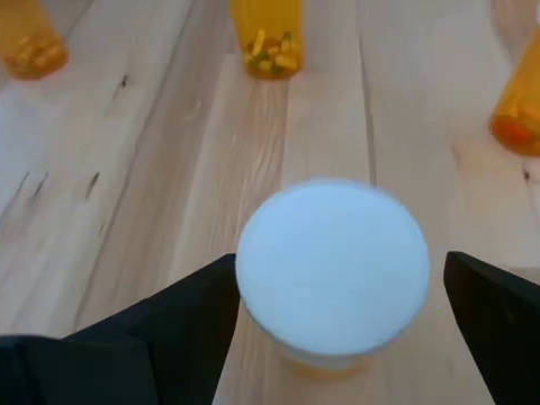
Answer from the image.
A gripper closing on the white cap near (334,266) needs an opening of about 4.5 centimeters.
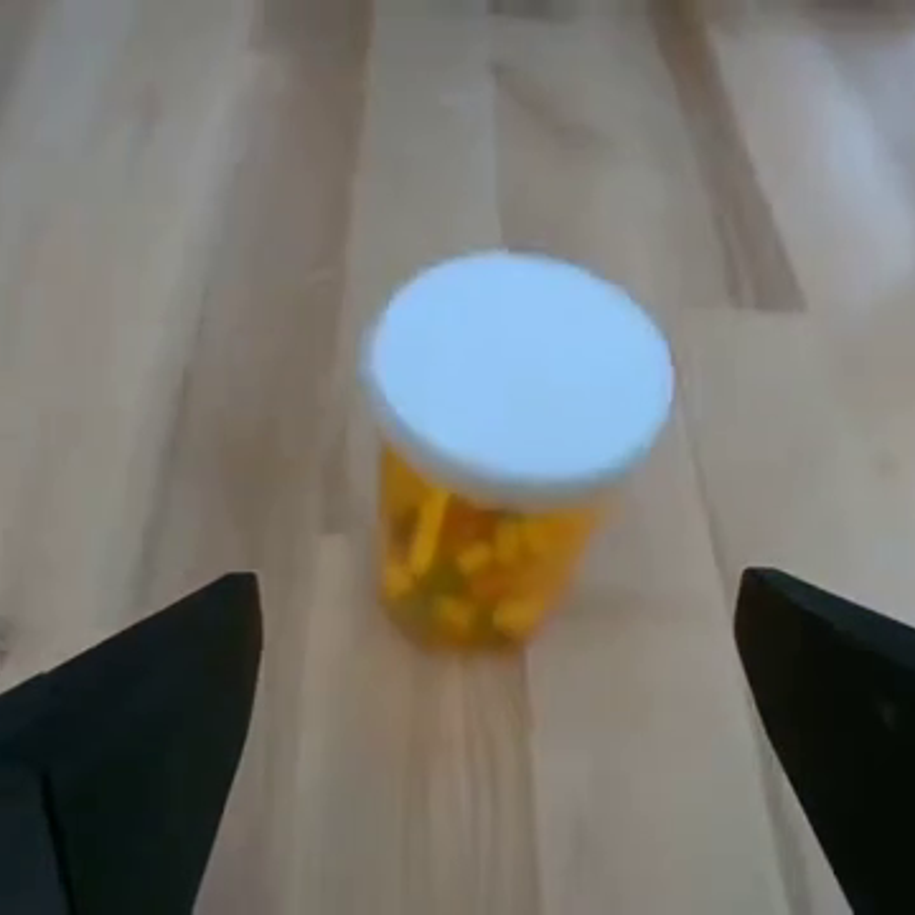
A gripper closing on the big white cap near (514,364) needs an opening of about 4.4 centimeters.
